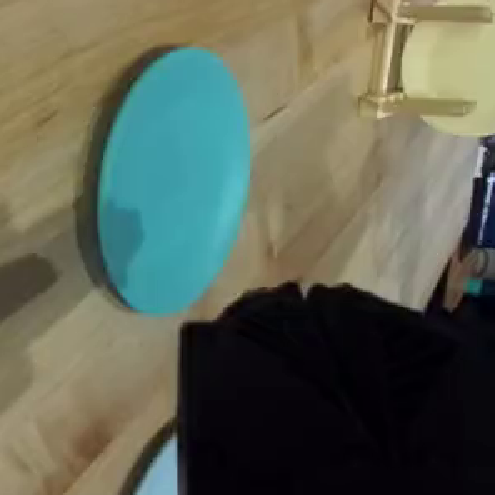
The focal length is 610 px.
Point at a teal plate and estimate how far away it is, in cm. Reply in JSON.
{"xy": [175, 169], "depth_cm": 26.3}
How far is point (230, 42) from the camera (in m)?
0.289
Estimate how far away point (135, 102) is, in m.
0.228
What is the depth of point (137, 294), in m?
0.254
